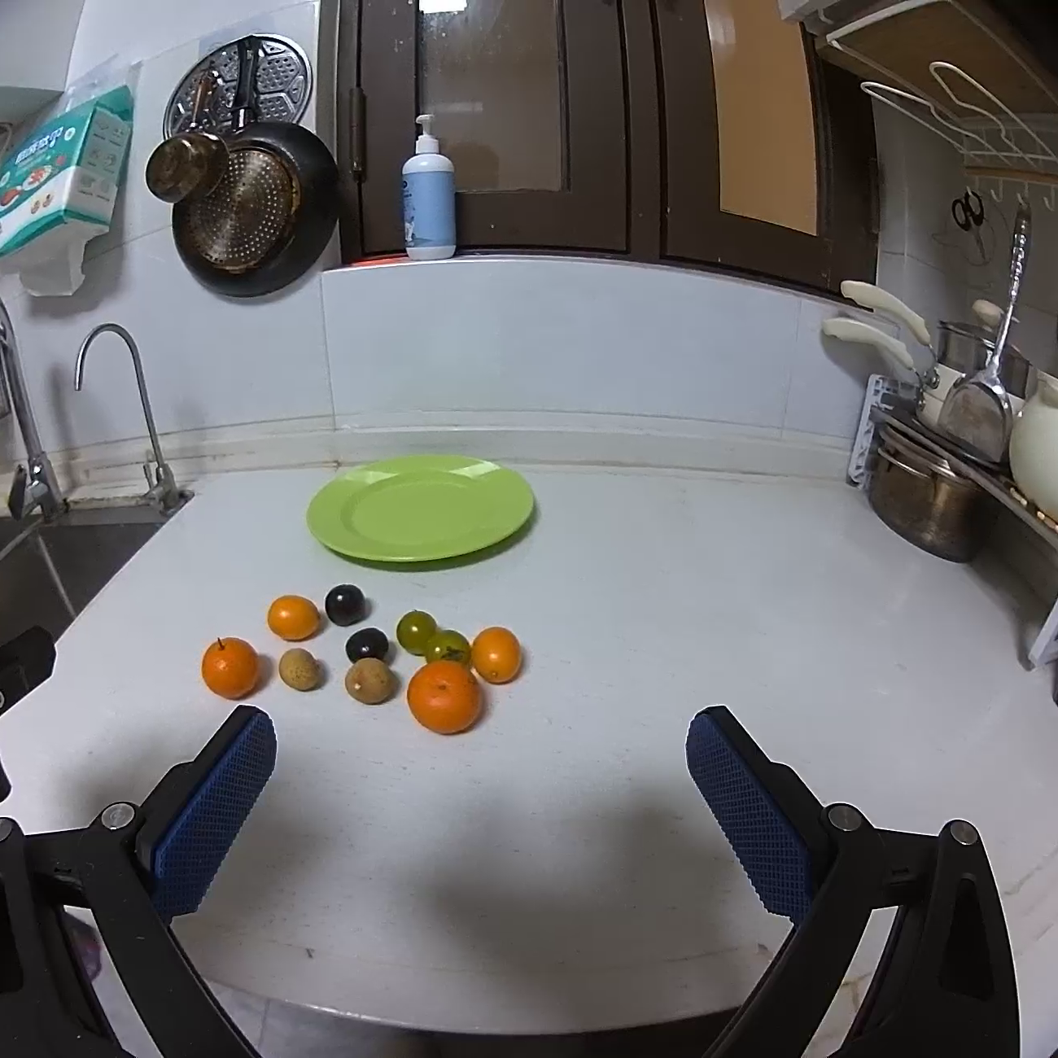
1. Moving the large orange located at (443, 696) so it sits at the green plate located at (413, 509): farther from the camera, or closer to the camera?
Farther
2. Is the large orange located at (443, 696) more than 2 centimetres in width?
Yes
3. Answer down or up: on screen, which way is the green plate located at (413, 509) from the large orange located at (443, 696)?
Up
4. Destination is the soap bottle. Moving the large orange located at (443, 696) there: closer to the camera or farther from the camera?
Farther
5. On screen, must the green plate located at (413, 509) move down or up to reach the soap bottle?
Up
